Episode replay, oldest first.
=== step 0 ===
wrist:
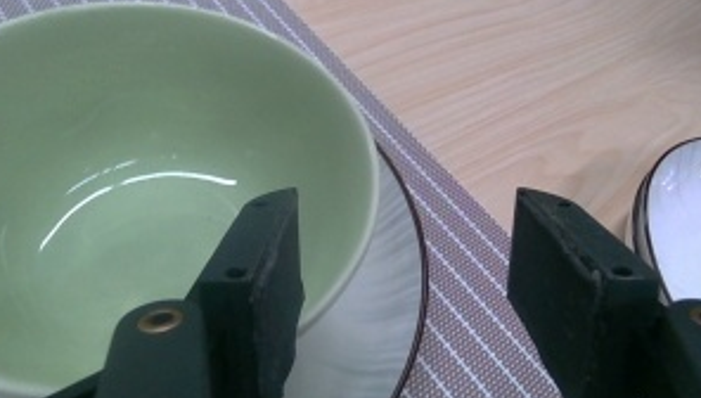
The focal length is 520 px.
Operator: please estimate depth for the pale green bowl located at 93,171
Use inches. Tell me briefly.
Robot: 7 in, roughly.
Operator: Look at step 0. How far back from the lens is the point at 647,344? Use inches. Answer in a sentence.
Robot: It's 3 in away.
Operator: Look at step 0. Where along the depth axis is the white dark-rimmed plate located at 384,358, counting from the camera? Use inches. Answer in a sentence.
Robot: It's about 6 in away.
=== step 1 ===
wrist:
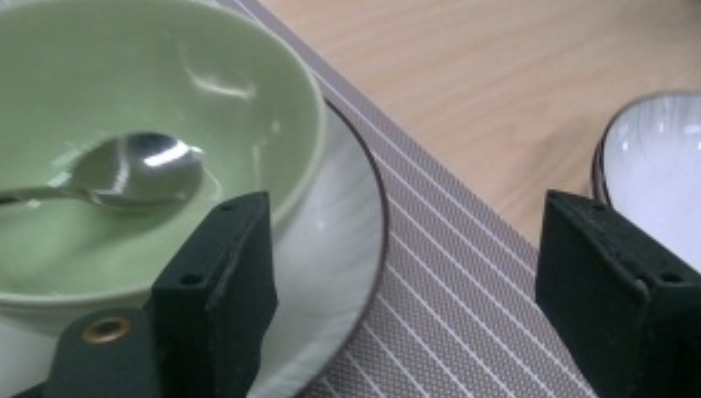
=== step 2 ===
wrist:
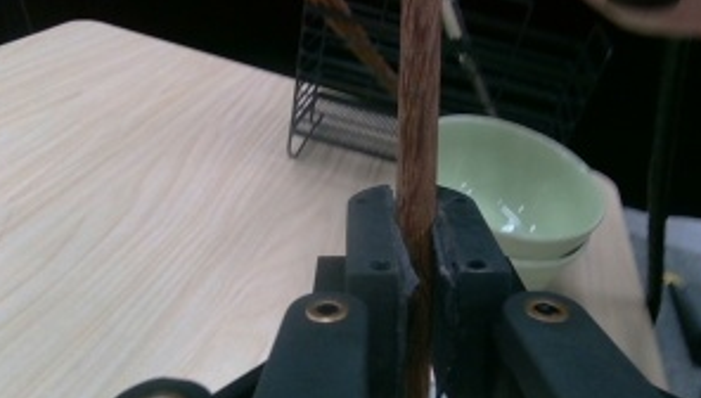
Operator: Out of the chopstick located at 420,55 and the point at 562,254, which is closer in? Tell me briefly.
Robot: The chopstick located at 420,55, it seems.
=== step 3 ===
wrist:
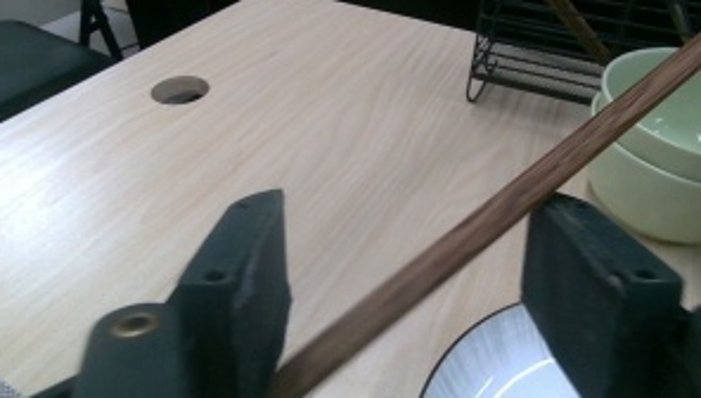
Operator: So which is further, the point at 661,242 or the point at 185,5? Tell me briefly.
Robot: The point at 185,5.
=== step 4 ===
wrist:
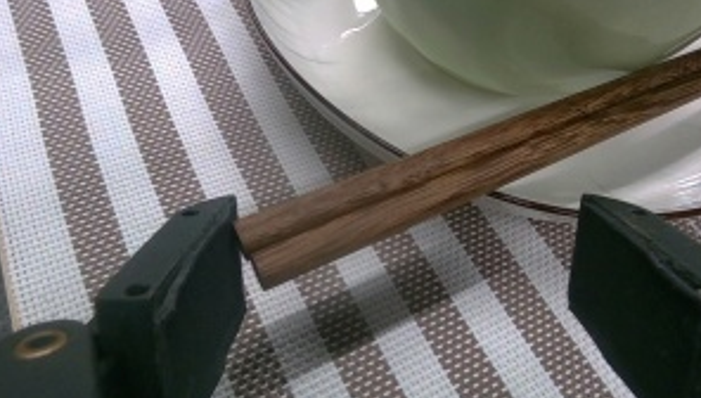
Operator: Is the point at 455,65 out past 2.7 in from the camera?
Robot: Yes
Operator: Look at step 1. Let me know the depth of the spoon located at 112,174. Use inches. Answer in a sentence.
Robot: Its depth is about 7 in.
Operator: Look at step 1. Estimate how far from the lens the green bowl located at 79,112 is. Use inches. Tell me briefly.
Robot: Roughly 7 in from the viewpoint.
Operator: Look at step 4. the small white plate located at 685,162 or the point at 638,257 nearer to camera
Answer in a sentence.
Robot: The point at 638,257 is the nearer one.
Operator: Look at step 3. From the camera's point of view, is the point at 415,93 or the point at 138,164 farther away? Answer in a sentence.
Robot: It would be the point at 415,93.
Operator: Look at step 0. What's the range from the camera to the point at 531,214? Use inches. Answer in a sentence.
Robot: I'd say 4 in.
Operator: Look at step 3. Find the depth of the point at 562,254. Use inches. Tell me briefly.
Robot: About 3 in from the camera.
